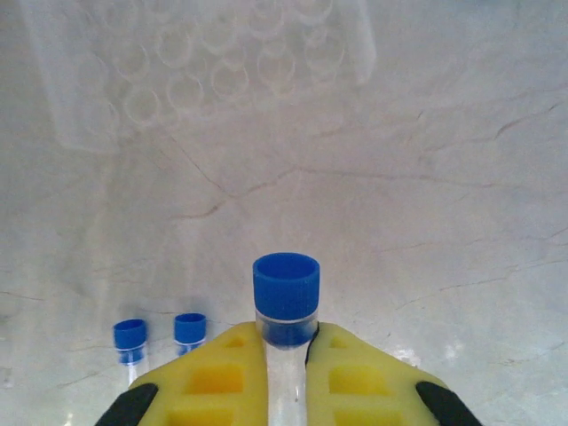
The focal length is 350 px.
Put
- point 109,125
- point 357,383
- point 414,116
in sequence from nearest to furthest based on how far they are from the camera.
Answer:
point 357,383 < point 414,116 < point 109,125

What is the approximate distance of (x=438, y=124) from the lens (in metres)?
0.156

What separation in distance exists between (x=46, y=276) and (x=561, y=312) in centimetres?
25.7

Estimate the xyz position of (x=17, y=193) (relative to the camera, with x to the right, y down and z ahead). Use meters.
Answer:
(-0.143, -0.012, 0.188)

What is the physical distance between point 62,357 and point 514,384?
0.232 meters

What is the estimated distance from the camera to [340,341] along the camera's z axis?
0.080 m

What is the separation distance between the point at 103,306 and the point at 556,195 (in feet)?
0.742

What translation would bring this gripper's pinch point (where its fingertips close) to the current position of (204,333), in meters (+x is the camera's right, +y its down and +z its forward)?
(-0.039, 0.024, 0.080)

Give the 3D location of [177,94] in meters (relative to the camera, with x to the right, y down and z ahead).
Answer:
(-0.050, -0.059, 0.171)

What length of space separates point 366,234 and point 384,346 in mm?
55

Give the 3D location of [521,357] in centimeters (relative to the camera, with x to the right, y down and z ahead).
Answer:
(11.1, 6.6, 15.8)

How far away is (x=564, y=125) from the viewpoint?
0.149 m

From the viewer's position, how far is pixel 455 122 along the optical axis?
0.155 m

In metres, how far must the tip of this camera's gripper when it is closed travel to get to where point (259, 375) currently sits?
0.028

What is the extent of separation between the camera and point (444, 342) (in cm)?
16.3

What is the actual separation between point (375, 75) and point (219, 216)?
0.099 metres

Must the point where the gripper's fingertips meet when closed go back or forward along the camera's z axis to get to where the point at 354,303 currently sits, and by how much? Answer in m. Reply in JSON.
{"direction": "forward", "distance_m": 0.074}

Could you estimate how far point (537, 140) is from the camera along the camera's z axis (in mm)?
151

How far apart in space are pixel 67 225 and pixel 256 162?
0.357 ft

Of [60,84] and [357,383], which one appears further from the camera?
[60,84]

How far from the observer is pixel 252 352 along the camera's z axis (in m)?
0.075

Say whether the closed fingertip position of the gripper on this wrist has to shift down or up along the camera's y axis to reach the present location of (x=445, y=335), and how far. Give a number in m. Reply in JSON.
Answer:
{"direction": "down", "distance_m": 0.022}

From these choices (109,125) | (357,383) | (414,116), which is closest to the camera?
(357,383)

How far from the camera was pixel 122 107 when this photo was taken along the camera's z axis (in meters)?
0.176

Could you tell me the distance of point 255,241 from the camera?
0.172m

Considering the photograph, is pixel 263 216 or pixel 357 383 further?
pixel 263 216

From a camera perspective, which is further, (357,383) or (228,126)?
(228,126)
